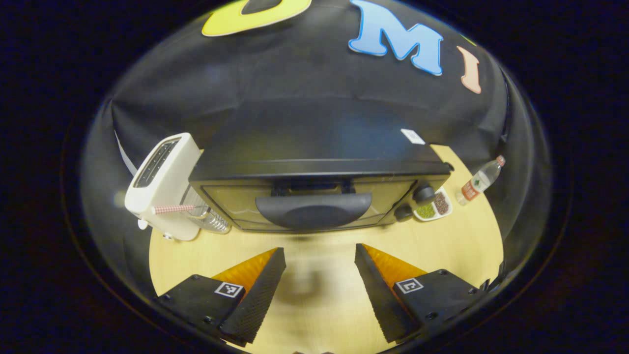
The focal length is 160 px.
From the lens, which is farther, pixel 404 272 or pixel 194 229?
pixel 194 229

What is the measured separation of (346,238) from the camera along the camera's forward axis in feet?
0.884

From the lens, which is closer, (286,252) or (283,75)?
(286,252)

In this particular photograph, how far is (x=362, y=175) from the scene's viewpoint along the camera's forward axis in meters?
0.134

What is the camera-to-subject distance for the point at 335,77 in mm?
356

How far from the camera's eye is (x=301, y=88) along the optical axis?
37.9 centimetres

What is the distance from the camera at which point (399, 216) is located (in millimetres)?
203

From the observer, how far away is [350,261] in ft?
0.785

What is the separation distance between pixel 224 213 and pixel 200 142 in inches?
18.86

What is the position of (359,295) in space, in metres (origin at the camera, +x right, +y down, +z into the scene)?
(0.076, 0.224, 0.193)

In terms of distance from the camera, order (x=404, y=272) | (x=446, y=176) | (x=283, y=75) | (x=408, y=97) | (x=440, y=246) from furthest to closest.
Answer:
1. (x=408, y=97)
2. (x=283, y=75)
3. (x=440, y=246)
4. (x=446, y=176)
5. (x=404, y=272)

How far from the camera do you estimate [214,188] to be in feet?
0.451

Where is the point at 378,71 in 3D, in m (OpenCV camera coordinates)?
(0.189, -0.373, 0.333)

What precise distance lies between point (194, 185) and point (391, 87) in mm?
570

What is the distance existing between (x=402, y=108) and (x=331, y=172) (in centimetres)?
52.5

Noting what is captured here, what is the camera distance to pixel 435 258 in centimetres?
22.2

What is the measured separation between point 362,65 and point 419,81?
230mm

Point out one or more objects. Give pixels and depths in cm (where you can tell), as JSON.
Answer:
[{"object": "wooden table", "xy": [442, 241], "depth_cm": 24.7}, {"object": "oven", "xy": [319, 191]}]
